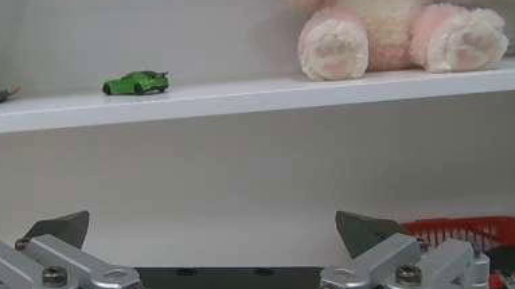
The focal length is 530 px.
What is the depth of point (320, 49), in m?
0.530
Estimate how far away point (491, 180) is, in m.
0.752
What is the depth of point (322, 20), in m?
0.544
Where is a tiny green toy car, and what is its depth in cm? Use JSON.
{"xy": [140, 82], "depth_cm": 55.6}
